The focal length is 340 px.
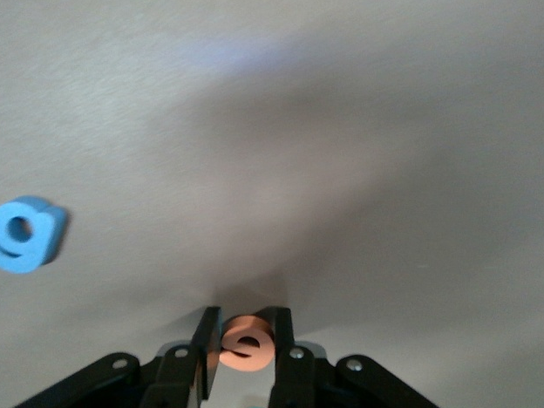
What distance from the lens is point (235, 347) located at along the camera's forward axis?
0.153 meters

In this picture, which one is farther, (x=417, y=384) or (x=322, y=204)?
(x=417, y=384)

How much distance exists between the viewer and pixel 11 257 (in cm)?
14.1

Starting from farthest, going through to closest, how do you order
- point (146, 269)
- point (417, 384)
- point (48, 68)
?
point (417, 384), point (146, 269), point (48, 68)

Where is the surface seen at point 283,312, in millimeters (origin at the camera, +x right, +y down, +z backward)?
(5, 49, -151)

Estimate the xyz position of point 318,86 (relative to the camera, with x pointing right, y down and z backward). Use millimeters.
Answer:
(18, -46, -133)

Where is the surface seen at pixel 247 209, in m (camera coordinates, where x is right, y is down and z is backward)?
(-0.011, 0.002, -0.147)

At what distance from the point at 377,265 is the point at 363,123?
0.065 m

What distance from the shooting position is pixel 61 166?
0.140 meters

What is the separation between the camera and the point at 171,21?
125 mm

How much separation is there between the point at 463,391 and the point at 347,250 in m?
0.108

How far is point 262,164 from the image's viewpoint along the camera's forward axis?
0.141 m

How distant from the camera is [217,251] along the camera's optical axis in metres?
0.152

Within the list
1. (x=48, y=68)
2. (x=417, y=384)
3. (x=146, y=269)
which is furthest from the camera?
(x=417, y=384)

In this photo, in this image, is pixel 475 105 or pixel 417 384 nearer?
pixel 475 105

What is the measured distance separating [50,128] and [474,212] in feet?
0.604

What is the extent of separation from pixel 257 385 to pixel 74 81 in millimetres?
165

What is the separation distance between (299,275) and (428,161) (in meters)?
0.076

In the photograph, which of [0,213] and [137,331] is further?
[137,331]

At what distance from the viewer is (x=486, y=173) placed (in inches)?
5.69

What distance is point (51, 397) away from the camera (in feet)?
0.309

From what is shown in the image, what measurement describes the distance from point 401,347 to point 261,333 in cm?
7.5

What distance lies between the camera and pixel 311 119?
0.136 meters
